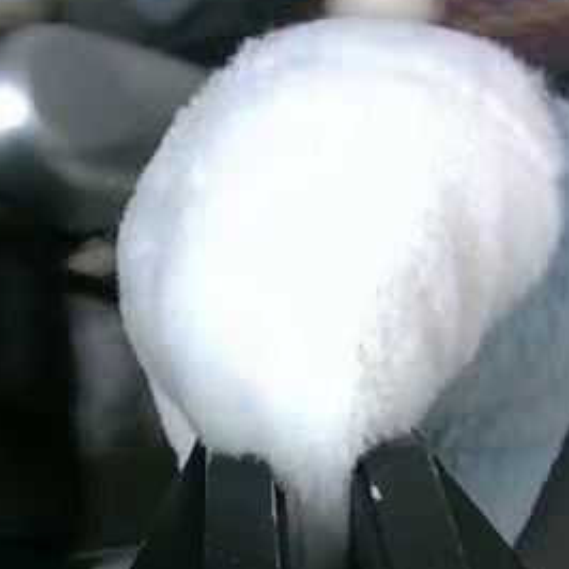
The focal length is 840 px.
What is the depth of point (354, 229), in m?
0.077
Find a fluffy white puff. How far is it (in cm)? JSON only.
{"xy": [345, 210], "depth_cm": 7.8}
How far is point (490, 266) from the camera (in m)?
0.084
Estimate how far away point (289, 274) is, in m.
0.076
